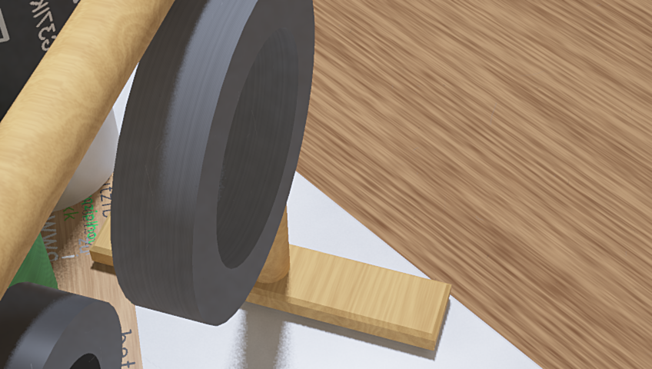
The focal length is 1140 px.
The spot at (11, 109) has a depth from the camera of 25.4 cm.
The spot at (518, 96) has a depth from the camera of 149.8 cm.
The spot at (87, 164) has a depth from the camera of 53.0 cm.
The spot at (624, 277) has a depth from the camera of 131.8 cm.
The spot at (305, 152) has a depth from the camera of 144.0 cm.
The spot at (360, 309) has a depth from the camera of 49.0 cm.
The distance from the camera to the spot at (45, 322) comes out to 24.9 cm.
